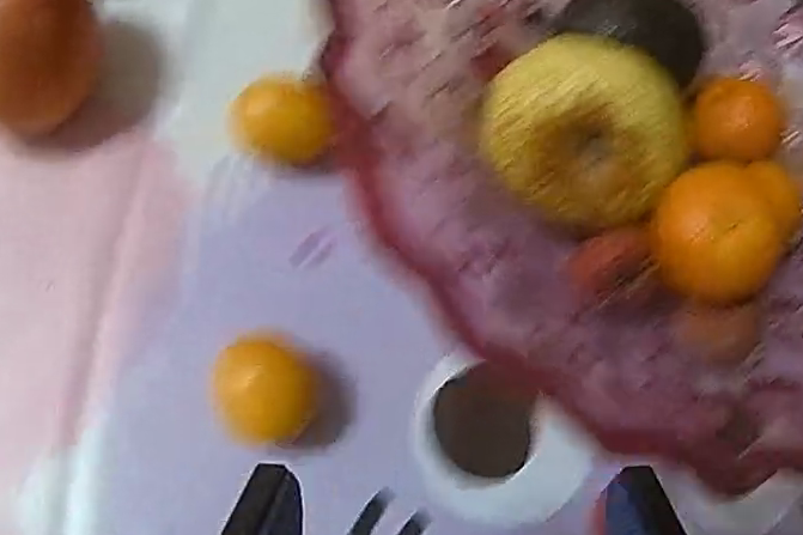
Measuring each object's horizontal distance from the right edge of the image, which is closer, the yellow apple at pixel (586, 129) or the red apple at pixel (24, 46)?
the yellow apple
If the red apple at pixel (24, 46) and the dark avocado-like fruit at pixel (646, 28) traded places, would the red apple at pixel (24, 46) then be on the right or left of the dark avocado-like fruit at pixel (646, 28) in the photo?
right
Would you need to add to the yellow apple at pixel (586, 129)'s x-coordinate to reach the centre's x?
no
